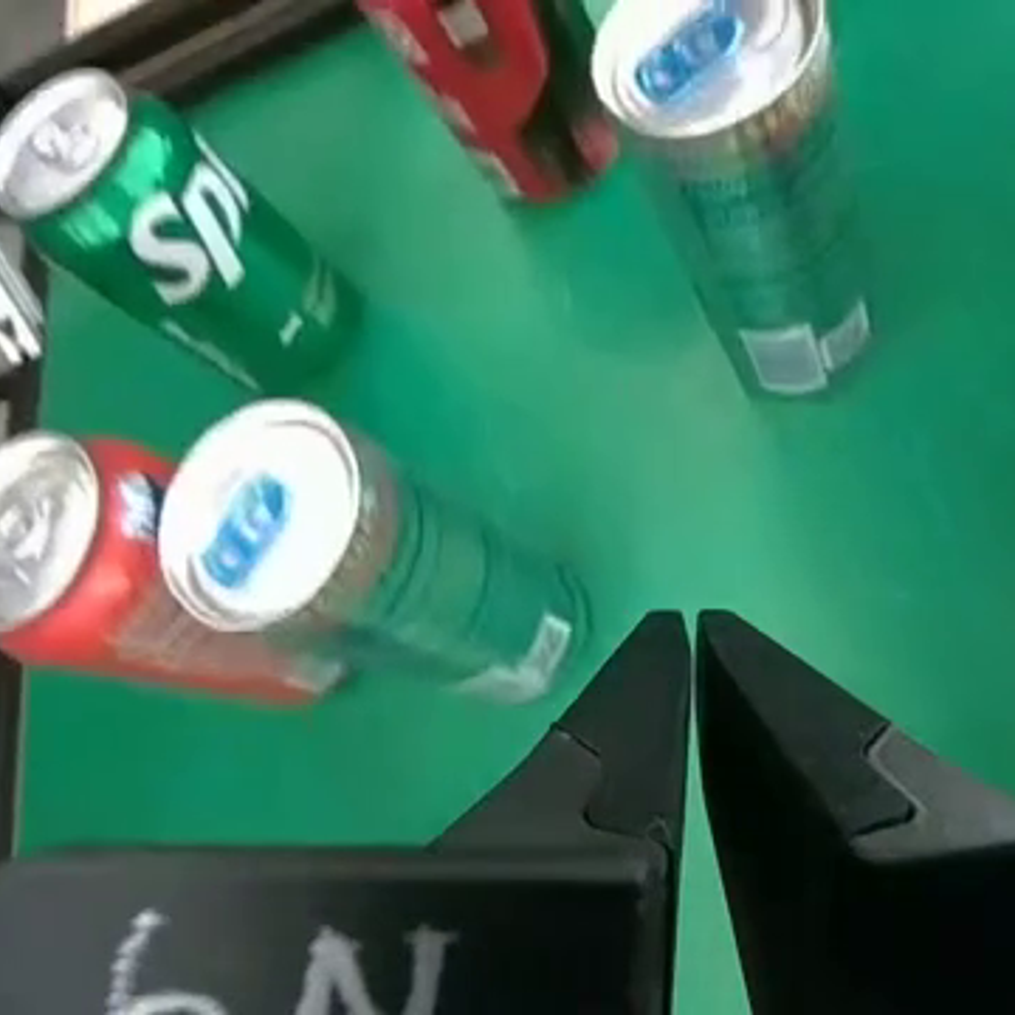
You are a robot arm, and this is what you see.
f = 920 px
Question: Distance, the green Sprite can at <125, 195> to the red Coca-Cola can at <49, 525>? Answer in cm. Tell me briefly.
Answer: Somewhere around 11.4 cm.

Question: From this photo, how wide is the green Sprite can at <125, 195>? Answer in cm. Tell me briefly.
Answer: Probably around 6.1 cm.

Question: Need depth of the red Coca-Cola can at <49, 525> from the camera. Answer in cm. Tell me briefly.
Answer: Maybe 23.7 cm.

Question: From this vantage point, how far off is the green Sprite can at <125, 195>? Answer in cm. Answer in a sentence.
Answer: I'd say 28.6 cm.

